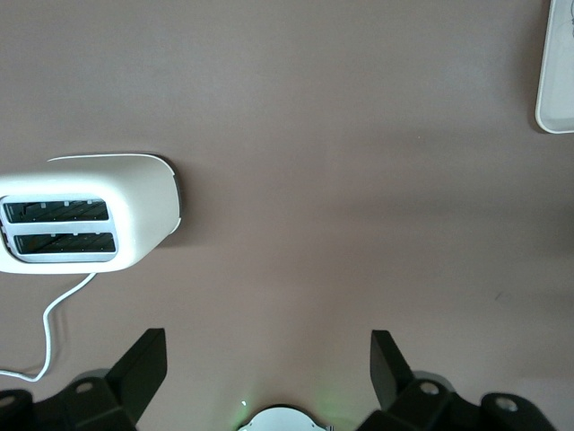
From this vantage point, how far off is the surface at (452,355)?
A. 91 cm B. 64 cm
B
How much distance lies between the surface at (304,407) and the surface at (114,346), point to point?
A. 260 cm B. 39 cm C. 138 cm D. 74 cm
B
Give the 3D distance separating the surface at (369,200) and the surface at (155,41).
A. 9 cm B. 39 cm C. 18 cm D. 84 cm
B
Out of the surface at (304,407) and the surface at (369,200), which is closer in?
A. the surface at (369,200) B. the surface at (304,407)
A
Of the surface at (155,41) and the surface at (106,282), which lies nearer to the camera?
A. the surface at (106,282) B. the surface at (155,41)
B
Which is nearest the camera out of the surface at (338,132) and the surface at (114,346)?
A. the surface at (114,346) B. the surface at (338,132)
B
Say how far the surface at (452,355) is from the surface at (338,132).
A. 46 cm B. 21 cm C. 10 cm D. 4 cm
A
